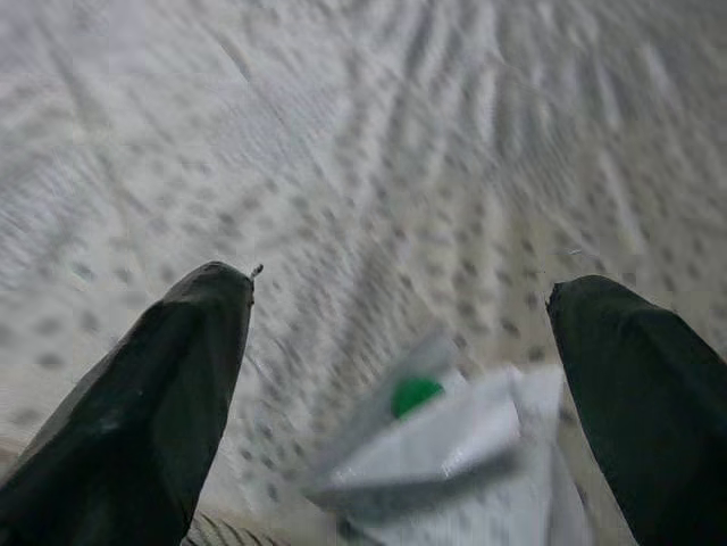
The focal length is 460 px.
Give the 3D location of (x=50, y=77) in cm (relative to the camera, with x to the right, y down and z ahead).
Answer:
(-17.4, -10.5, 25.5)

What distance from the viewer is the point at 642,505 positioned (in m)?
0.072

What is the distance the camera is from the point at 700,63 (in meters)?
0.409

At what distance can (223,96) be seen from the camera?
0.875ft

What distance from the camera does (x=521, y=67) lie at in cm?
34.7

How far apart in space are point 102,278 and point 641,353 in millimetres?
182

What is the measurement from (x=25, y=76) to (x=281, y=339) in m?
0.217

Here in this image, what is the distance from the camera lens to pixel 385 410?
0.156 meters

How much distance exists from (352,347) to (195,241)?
8.2cm

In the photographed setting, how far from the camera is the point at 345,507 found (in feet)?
0.441

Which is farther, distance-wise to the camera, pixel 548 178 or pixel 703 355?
pixel 548 178

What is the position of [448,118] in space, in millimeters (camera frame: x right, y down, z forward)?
(52, -93, 287)

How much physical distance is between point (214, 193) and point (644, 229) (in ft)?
0.740

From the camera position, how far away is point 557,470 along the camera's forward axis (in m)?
0.147

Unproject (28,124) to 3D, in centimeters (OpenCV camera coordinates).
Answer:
(-16.7, -7.1, 22.9)

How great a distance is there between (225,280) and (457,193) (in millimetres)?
174

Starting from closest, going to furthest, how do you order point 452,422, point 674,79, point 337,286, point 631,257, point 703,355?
point 703,355 → point 452,422 → point 337,286 → point 631,257 → point 674,79

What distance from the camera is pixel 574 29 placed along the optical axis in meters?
0.413

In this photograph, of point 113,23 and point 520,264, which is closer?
point 520,264

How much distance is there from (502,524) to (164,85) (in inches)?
10.68

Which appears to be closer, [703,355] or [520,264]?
[703,355]

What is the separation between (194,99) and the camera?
0.261m

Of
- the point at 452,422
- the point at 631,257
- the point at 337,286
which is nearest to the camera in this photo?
the point at 452,422
